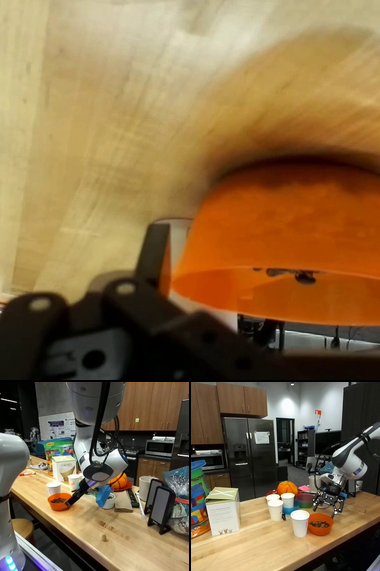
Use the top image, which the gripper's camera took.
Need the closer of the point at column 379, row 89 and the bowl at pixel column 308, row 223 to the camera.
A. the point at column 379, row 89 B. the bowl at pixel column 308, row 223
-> A
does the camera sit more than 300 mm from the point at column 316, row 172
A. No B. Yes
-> A
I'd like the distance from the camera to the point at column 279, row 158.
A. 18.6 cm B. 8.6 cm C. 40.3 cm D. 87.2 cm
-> A
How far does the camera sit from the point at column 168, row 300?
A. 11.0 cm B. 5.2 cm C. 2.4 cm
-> A
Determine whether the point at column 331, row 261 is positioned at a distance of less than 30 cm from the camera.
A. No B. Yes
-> B
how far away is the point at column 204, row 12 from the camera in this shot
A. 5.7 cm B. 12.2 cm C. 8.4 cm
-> B
